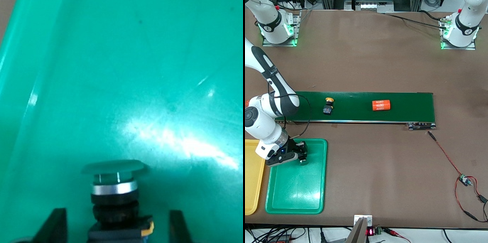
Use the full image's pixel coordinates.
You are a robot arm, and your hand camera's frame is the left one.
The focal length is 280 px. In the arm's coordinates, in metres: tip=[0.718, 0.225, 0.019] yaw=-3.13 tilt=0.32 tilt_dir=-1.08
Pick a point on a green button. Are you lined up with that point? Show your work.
Green button: pixel (116, 219)
Going straight down, the gripper lands at: (119, 224)
Error right in the picture: about 0.000 m
Error up in the picture: about 0.004 m
Picture right, in the arm's axes = (cos(yaw), sin(yaw)) = (cos(-3.13), sin(-3.13)) = (-1.000, -0.012)
Picture up, in the arm's axes = (-sin(yaw), cos(yaw)) = (0.012, -1.000)
Move = error right * picture right + error up * picture up = 0.000 * (-1.000, -0.012) + 0.004 * (0.012, -1.000) = (0.000, -0.004) m
Goal = tip + move = (0.718, 0.225) + (0.000, -0.004) = (0.718, 0.221) m
Distance to move = sqrt(0.000^2 + (-0.004)^2) = 0.004 m
Lined up (within 0.02 m)? 0.004 < 0.02, so yes
